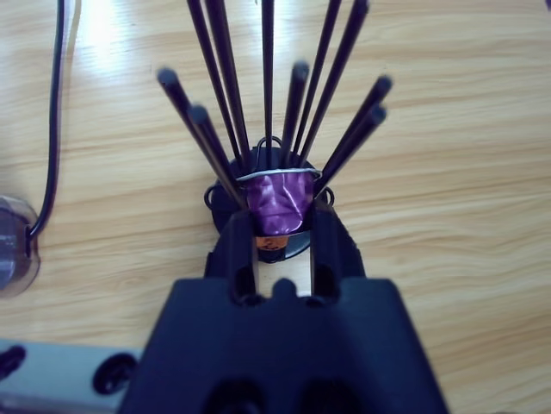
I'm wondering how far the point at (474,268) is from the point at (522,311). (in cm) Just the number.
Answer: 6.5
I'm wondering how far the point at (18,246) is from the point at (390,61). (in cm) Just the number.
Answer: 40.2
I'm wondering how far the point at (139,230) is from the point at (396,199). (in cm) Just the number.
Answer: 25.0
